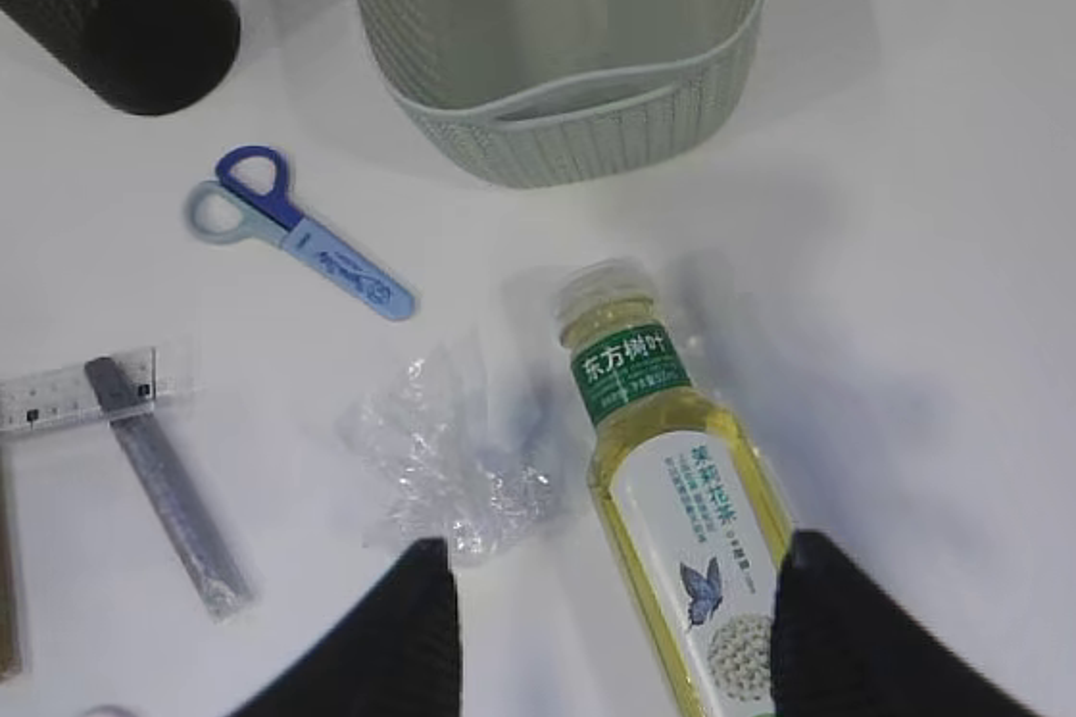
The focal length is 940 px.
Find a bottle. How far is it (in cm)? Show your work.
Location: (683, 537)
Edges: (622, 573), (783, 509)
Size in the image = √((783 - 622)² + (573 - 509)²) = 173 px
Actual size ≈ 6.0 cm
Distance = focal length × actual size / size in the image = 940 × 6.0 / 173 = 32.6 cm
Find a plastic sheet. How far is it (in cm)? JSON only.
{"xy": [433, 460], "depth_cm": 39.7}
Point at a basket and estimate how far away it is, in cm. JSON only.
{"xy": [560, 54], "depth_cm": 44.2}
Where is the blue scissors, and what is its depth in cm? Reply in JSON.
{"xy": [298, 235], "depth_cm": 42.7}
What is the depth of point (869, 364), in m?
0.39
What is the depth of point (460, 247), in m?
0.42
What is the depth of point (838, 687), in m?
0.09
